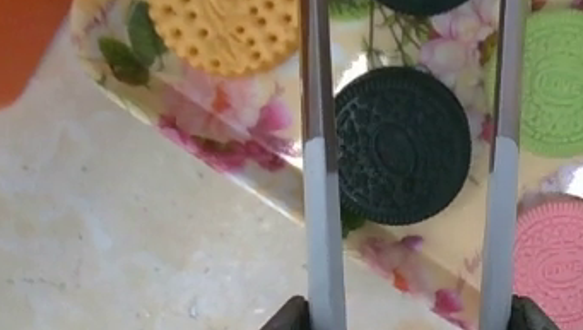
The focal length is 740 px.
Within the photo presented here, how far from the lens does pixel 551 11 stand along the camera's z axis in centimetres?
20.9

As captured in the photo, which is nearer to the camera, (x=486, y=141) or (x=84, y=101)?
(x=486, y=141)

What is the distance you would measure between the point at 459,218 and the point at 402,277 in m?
0.03

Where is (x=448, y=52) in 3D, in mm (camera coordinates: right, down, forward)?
(48, -34, 223)

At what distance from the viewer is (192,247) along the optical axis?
249 millimetres

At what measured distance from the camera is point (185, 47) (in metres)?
0.23

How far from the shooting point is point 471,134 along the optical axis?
0.21 m

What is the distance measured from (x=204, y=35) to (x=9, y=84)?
5.9 cm

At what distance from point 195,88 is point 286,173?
38 mm

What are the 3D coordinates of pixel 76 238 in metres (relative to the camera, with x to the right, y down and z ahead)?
(-0.068, 0.024, 0.255)

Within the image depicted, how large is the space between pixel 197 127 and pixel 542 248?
0.11m

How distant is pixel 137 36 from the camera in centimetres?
24.0

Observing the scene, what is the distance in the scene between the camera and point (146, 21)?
0.24 m

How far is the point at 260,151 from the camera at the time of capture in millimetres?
236

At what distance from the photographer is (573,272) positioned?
21.9 cm

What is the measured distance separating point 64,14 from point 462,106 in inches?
4.78

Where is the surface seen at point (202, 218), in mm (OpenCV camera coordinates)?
(-27, 17, 247)

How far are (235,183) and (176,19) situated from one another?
0.05m

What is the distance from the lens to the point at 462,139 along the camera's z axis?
214mm
